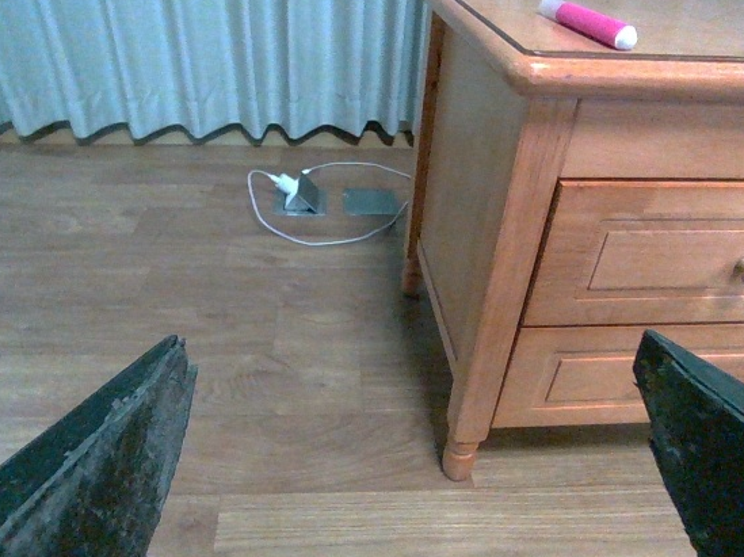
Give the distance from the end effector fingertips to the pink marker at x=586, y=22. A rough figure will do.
The pink marker at x=586, y=22 sits 39 cm from the gripper's fingertips.
